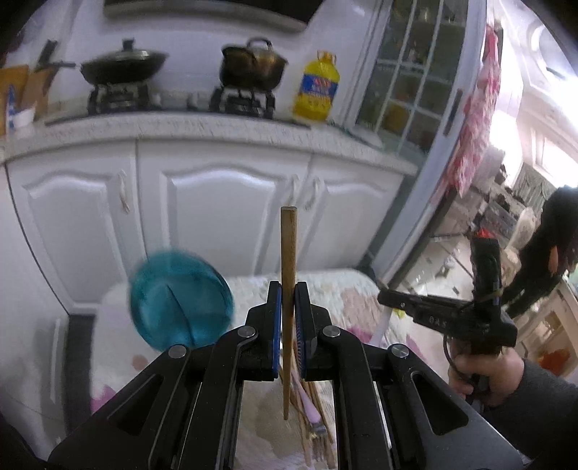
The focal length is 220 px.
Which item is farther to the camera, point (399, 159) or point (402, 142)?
point (402, 142)

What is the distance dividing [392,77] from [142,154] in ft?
3.566

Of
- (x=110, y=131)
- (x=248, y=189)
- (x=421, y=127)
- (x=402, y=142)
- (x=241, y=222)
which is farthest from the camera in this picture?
(x=402, y=142)

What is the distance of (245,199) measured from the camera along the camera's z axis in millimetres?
585

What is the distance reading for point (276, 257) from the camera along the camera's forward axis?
786 mm

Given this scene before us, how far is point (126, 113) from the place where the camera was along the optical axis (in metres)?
0.352

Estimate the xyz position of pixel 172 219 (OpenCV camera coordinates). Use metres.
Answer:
(-0.299, -0.045, 0.534)

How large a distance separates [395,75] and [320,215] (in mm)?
812

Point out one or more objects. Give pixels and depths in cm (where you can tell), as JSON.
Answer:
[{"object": "wooden chopstick", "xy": [288, 253]}, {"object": "pink-handled fork", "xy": [311, 416], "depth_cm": 23.7}, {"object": "yellow oil bottle", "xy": [316, 89], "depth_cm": 82.4}]

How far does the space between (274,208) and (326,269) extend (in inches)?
17.66

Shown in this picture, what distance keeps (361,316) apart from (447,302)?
0.722 feet

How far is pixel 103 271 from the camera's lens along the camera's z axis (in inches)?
20.62

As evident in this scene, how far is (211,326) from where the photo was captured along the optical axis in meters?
0.224

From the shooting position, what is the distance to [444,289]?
1.477 meters

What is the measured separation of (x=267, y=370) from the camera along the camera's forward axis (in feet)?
0.215

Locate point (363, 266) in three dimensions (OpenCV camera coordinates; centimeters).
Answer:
(36.8, 14.2, 99.9)

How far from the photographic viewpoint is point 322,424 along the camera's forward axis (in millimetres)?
225

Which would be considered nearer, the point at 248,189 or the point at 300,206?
the point at 248,189
